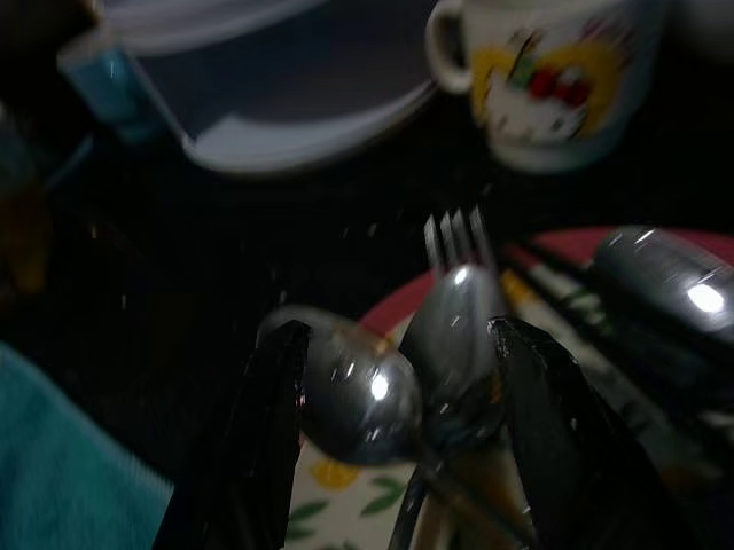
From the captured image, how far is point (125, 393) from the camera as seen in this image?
0.762ft

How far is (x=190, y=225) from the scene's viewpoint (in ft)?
1.04

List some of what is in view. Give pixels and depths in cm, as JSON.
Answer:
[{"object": "fork", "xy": [455, 235], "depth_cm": 21.4}]

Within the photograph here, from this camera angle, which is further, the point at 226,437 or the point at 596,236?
the point at 596,236

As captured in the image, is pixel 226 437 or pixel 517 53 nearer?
pixel 226 437

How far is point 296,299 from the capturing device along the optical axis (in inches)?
9.35

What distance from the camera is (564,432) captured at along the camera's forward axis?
7.3 centimetres

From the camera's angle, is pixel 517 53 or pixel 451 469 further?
pixel 517 53

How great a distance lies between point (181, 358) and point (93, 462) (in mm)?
58

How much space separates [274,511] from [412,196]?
0.21m

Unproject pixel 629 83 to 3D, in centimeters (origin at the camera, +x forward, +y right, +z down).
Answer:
(19.7, 11.0, -8.1)

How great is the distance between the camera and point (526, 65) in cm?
19.3

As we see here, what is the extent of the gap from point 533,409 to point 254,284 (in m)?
0.20

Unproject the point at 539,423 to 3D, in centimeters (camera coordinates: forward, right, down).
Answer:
(8.3, 3.0, 2.7)

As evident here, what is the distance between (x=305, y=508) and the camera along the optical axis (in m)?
0.15

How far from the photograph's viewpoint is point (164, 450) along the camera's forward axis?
0.658 ft

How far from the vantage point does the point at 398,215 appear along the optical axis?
0.838 feet

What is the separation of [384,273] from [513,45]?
0.373ft
